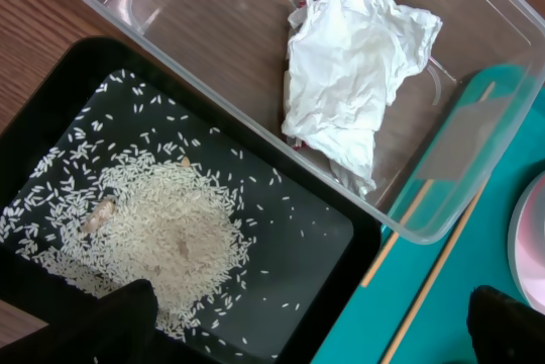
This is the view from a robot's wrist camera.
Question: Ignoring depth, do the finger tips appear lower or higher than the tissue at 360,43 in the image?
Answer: The finger tips are lower in the image.

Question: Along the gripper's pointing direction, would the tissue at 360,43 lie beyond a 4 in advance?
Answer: Yes

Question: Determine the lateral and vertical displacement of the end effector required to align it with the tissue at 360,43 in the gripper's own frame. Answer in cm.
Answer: Move the gripper 3.6 cm right and 5.7 cm up.

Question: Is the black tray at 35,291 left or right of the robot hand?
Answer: Left!

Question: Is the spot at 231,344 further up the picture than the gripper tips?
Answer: No.

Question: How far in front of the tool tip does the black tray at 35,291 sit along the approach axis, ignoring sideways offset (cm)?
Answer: Roughly 10.8 cm.

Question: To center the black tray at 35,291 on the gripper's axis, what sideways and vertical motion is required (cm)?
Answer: Go 20.7 cm left and 10.5 cm down.

